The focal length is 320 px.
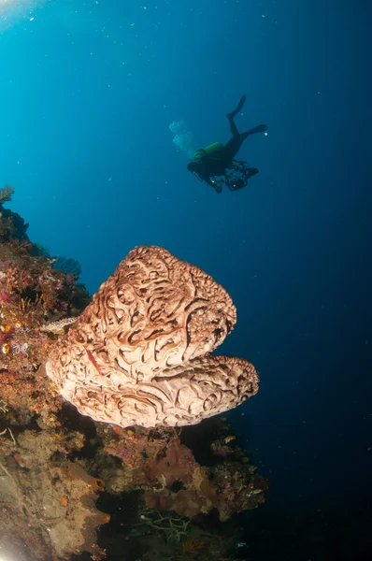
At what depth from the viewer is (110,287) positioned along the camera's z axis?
11.8ft

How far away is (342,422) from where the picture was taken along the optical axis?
37.8 m

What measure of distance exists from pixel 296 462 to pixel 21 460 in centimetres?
3232

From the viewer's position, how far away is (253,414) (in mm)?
38344

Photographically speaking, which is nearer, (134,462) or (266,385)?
(134,462)

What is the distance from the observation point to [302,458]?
105ft

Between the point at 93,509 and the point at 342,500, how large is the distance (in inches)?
873

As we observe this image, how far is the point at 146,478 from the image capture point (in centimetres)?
586

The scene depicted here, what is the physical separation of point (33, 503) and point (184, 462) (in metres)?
3.05

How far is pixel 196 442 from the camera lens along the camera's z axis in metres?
6.36

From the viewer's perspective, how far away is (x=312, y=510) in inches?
664

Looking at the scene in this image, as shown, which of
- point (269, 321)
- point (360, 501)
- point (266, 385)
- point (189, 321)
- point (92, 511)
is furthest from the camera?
point (269, 321)

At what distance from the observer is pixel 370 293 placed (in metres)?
70.4

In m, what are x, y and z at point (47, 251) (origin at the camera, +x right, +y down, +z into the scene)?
(-6.49, -1.38, 14.98)

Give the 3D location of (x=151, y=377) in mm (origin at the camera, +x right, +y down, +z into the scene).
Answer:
(-389, 1102, 3648)

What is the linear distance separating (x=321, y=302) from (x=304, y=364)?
2838 cm

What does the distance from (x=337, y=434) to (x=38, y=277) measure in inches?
1600

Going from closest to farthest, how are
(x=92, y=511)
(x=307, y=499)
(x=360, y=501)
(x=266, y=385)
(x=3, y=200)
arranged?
(x=92, y=511)
(x=3, y=200)
(x=360, y=501)
(x=307, y=499)
(x=266, y=385)

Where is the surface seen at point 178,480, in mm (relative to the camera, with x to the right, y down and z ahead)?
(-146, 3675, 5898)

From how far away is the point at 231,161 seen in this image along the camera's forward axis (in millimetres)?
17766

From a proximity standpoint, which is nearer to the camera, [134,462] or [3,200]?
[134,462]

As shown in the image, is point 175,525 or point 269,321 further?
point 269,321

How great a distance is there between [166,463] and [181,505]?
1.00 meters
